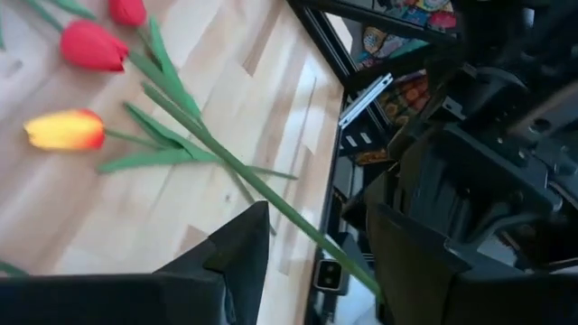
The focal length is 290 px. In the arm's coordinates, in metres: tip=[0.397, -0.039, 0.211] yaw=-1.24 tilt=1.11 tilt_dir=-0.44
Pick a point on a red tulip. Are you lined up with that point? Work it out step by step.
Red tulip: at (93, 50)
Spot straight below the gripper: (86, 244)
Error right in the picture ≈ -0.040 m, ignoring height (the point only appears right of the landing spot because of the viewpoint)
Error up in the picture ≈ 0.143 m
Picture right, in the arm's axes = (cos(yaw), sin(yaw)) = (cos(-1.24), sin(-1.24)) = (0.325, -0.946)
Picture up, in the arm's axes = (-sin(yaw), cos(yaw)) = (0.946, 0.325)
Move = error right × picture right + error up × picture up = -0.040 × (0.325, -0.946) + 0.143 × (0.946, 0.325) = (0.122, 0.084) m
Target = tip + move = (0.397, -0.039) + (0.122, 0.084) = (0.519, 0.045) m
Distance to move = √(0.122² + 0.084²) = 0.148 m
Lined up (within 0.02 m)? 0.148 ≥ 0.02, so no
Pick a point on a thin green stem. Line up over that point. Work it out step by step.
Thin green stem: at (145, 143)
Spot straight below the gripper: (86, 244)
Error right in the picture ≈ 0.028 m
Error up in the picture ≈ 0.096 m
Picture right, in the arm's axes = (cos(yaw), sin(yaw)) = (cos(-1.24), sin(-1.24)) = (0.325, -0.946)
Picture up, in the arm's axes = (-sin(yaw), cos(yaw)) = (0.946, 0.325)
Move = error right × picture right + error up × picture up = 0.028 × (0.325, -0.946) + 0.096 × (0.946, 0.325) = (0.100, 0.005) m
Target = tip + move = (0.397, -0.039) + (0.100, 0.005) = (0.497, -0.034) m
Distance to move = √(0.100² + 0.005²) = 0.100 m
Lined up before moving (within 0.02 m)? 0.100 ≥ 0.02, so no
